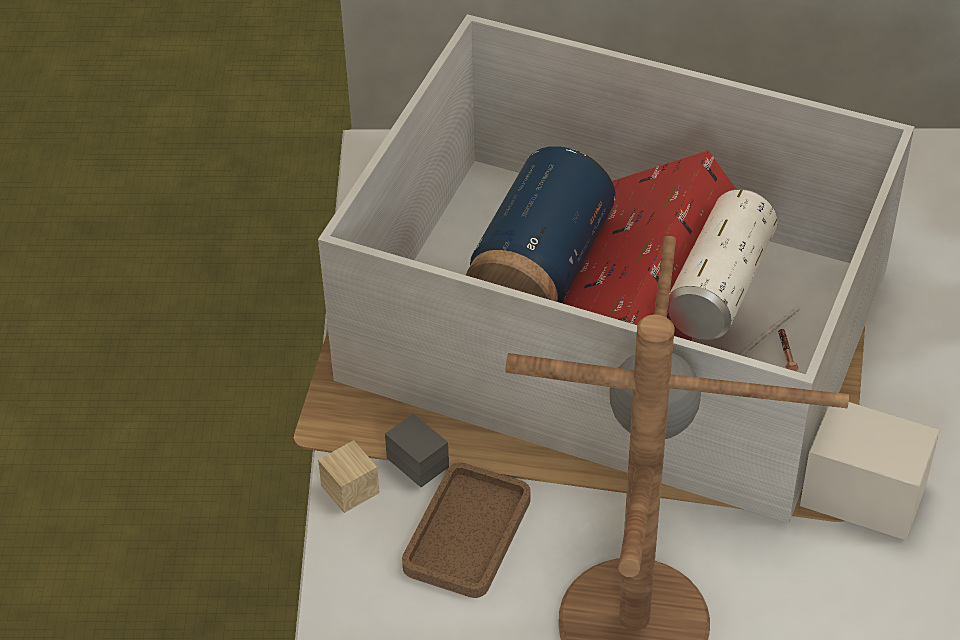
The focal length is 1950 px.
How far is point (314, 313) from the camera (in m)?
2.968
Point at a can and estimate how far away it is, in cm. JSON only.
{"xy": [722, 264], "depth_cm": 150.1}
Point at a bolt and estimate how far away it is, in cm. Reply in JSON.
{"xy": [787, 351], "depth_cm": 165.0}
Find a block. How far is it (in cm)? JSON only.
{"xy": [348, 476], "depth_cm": 154.1}
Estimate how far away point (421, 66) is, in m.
2.011
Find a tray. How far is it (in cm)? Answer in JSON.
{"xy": [466, 530], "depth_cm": 154.2}
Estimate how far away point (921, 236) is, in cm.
175.8
